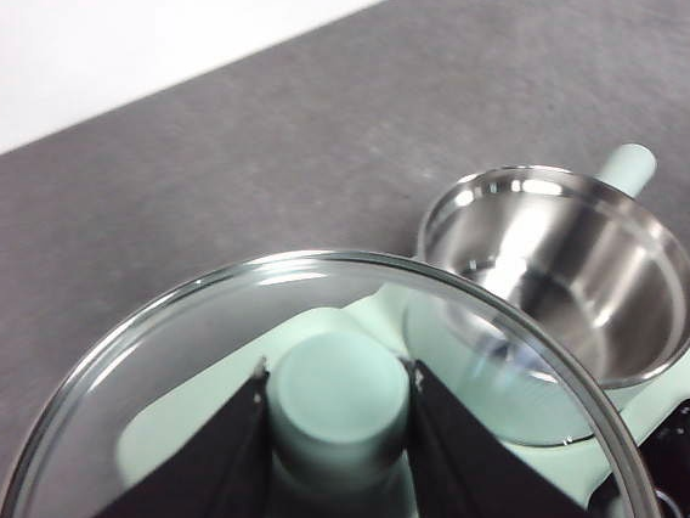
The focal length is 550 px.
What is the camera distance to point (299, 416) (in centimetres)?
9.9

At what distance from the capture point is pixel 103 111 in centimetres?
59.7

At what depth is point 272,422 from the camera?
103 mm

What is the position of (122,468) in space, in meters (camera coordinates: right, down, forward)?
(-0.060, 0.056, 0.149)

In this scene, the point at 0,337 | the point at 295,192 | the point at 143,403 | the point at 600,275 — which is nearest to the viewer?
the point at 143,403

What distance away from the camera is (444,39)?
70.4cm

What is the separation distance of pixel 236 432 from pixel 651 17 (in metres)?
0.86

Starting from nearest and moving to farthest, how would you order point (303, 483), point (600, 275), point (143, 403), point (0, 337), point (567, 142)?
1. point (303, 483)
2. point (143, 403)
3. point (600, 275)
4. point (0, 337)
5. point (567, 142)

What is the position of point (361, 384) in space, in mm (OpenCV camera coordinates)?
(3, 24, 105)

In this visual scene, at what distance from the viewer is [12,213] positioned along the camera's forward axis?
1.664 feet

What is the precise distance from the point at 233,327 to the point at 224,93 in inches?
20.04

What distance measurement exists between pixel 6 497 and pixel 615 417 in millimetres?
153

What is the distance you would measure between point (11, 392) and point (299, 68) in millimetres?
452

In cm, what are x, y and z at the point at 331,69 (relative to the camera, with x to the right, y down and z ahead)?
(-1.7, -22.6, 65.6)

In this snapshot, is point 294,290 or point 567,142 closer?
point 294,290

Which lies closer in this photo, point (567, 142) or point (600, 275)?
point (600, 275)

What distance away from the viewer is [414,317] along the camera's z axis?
17.8 cm

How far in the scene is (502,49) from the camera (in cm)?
69.5

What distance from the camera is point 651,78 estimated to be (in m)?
0.67

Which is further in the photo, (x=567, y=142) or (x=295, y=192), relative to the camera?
(x=567, y=142)

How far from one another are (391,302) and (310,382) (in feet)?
0.26

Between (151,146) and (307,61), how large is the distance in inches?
8.68

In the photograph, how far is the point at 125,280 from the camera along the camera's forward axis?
1.537ft
